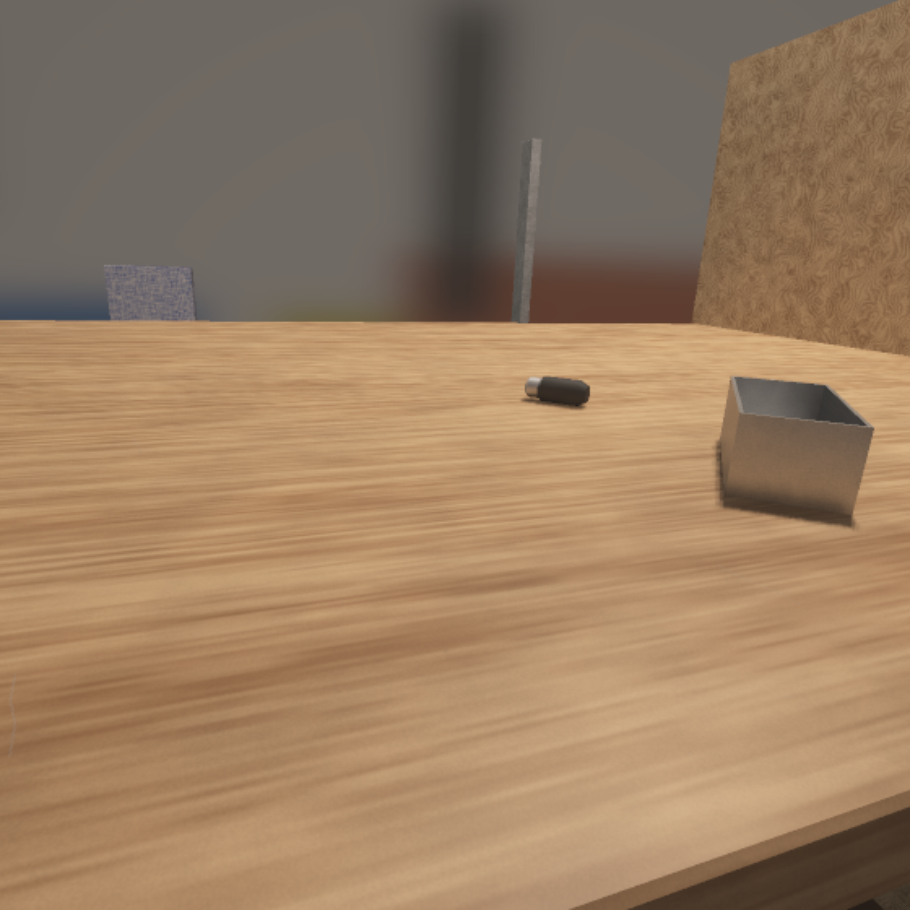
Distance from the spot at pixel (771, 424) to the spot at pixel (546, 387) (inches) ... 8.6
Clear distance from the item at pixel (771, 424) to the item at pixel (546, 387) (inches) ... 4.2
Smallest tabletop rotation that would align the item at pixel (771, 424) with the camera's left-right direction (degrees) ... 69
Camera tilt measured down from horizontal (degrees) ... 17
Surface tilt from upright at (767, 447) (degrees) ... 0
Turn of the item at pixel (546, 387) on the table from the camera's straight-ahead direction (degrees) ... 63
